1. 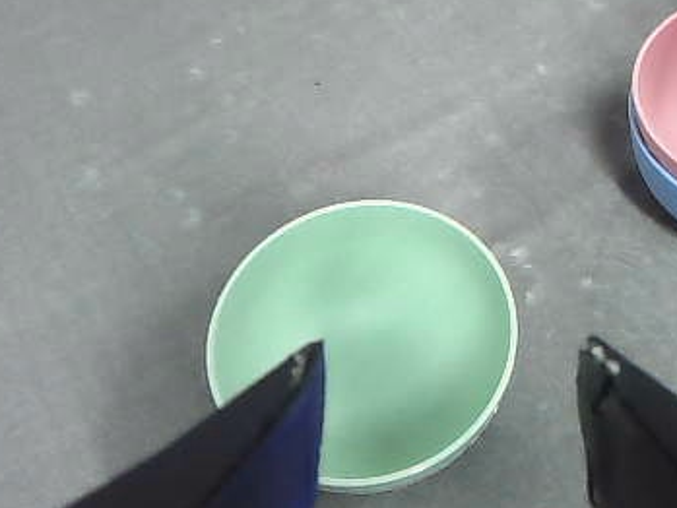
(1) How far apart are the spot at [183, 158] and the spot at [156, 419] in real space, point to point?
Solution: 7.2 in
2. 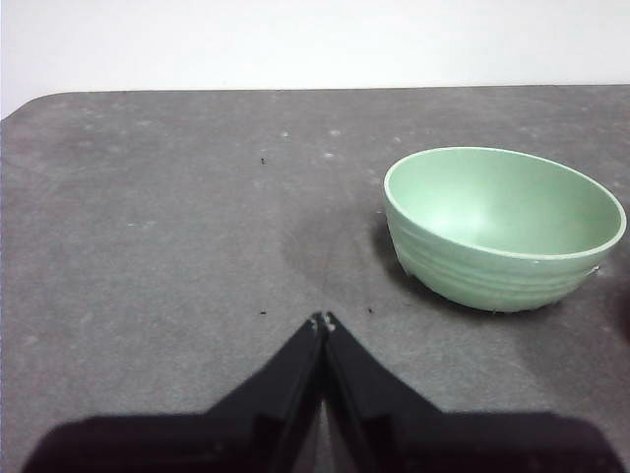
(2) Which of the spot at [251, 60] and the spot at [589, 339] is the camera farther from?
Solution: the spot at [251, 60]
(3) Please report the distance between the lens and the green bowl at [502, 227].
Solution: 14.2 in
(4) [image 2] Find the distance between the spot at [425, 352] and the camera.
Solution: 11.0 in
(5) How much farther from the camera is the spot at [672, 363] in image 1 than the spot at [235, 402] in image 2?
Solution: 15.3 in
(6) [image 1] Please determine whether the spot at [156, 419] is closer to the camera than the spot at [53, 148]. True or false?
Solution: true
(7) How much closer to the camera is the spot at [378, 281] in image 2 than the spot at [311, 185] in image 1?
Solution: 9.4 in
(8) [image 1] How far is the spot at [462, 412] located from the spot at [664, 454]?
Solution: 13.6 in
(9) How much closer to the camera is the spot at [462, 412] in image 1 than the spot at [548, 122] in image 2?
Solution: 8.0 in
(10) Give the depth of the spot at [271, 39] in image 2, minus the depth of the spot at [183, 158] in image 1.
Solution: 4.4 in
